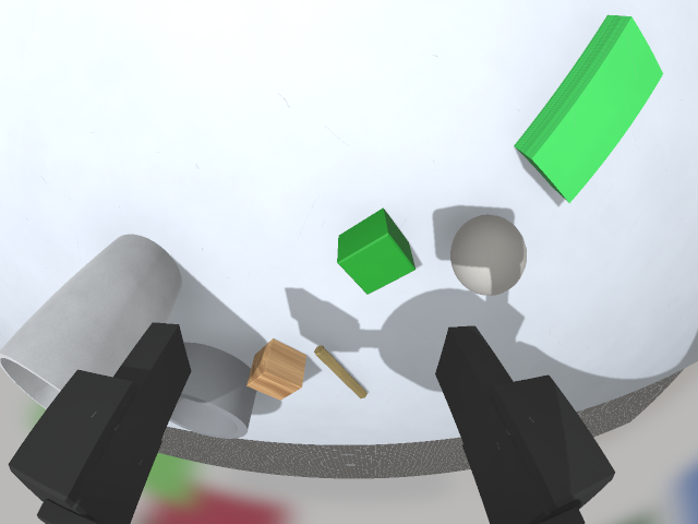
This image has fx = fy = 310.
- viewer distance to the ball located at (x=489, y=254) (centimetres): 12.9
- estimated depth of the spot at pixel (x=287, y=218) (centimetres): 15.8
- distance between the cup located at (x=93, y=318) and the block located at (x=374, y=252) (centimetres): 13.5
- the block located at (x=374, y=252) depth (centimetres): 14.1
